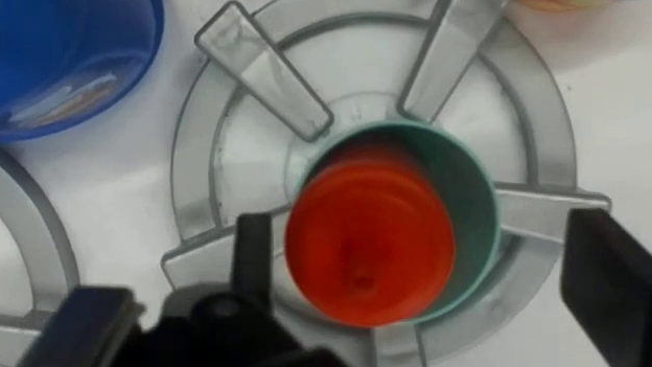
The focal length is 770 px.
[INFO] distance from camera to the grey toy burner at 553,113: 24.8 cm
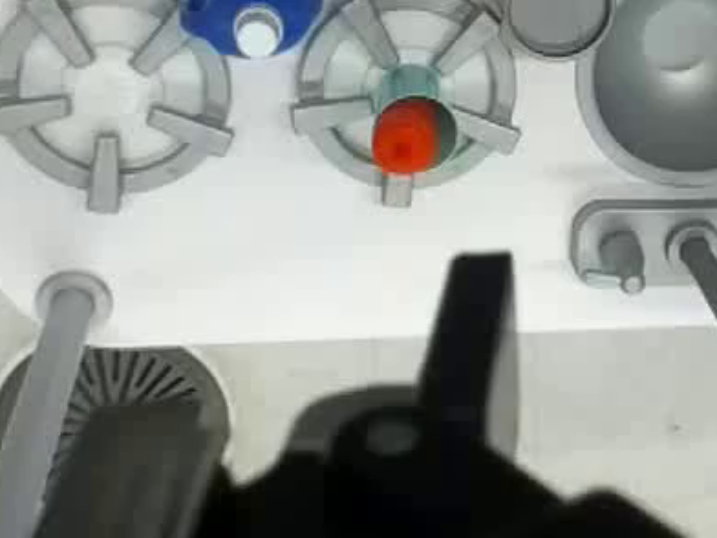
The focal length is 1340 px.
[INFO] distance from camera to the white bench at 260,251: 86.8 cm
